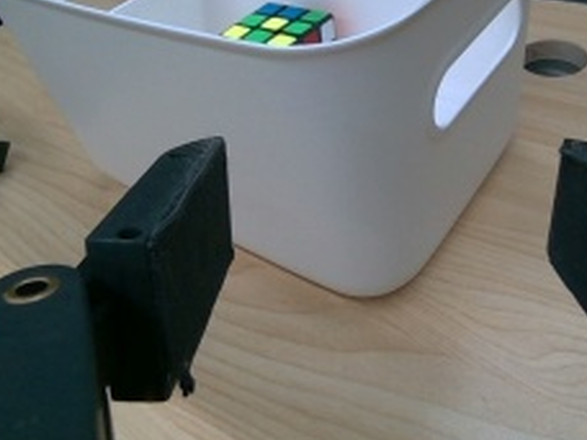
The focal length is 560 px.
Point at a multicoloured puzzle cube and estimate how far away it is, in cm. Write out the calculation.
Pixel: (281, 24)
Edges: (235, 24), (333, 24)
Size in pixels = 333 - 235 = 98 px
Real size ≈ 6.6 cm
Depth = focal length × real size / size in pixels = 560 × 6.6 / 98 = 37.7 cm
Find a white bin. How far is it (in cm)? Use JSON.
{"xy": [364, 122], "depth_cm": 18.9}
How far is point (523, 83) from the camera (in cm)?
38.8
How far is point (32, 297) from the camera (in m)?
0.066
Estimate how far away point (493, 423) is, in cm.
22.3
